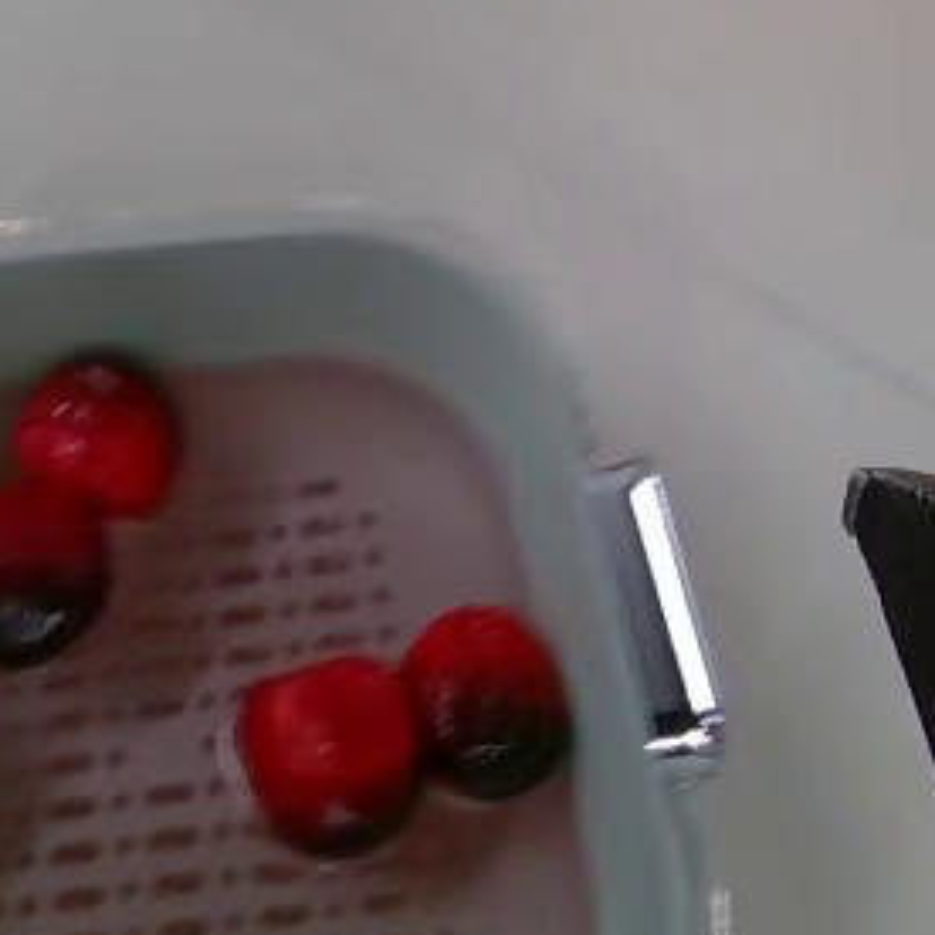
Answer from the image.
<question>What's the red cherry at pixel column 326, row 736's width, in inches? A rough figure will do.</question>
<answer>1 in.</answer>
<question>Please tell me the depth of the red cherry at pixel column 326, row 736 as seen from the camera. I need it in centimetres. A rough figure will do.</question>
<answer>21 cm.</answer>
